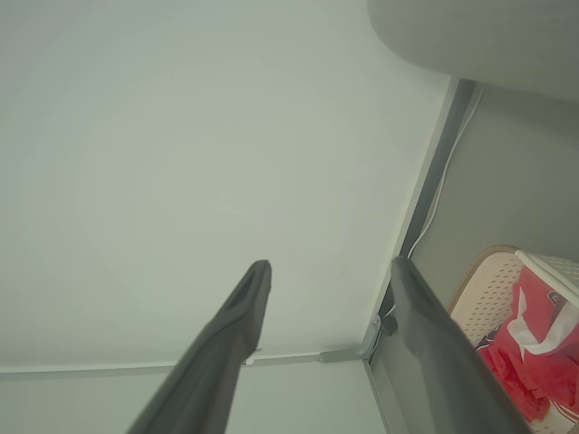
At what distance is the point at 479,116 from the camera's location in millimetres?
651

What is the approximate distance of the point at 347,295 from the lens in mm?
969

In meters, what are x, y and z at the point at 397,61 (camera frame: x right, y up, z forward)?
(0.234, 0.339, 0.644)

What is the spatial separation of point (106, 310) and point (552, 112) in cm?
112.1

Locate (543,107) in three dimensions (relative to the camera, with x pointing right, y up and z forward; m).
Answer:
(0.455, 0.200, 0.489)

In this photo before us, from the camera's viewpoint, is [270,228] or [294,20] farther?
[270,228]

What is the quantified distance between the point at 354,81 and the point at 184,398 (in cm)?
70.2

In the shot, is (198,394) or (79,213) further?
(79,213)

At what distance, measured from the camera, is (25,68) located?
57.3 centimetres

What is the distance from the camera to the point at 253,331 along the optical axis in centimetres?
8.8

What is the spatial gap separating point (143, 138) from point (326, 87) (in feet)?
1.300

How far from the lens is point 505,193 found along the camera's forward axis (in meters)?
0.559

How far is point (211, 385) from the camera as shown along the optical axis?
6.6cm

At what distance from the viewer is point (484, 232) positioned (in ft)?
1.998

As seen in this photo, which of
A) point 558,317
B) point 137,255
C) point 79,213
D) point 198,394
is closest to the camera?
point 198,394

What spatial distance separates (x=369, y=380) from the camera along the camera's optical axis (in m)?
0.991

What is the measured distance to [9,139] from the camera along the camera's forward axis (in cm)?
62.4

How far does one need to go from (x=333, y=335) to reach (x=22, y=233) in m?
0.915

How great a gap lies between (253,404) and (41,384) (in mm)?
612

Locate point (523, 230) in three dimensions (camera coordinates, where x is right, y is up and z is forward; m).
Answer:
(0.441, -0.023, 0.508)

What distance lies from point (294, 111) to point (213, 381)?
0.662 meters

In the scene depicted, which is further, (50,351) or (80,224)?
(50,351)

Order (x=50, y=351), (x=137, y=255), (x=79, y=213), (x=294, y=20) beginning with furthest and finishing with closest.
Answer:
(x=50, y=351) → (x=137, y=255) → (x=79, y=213) → (x=294, y=20)
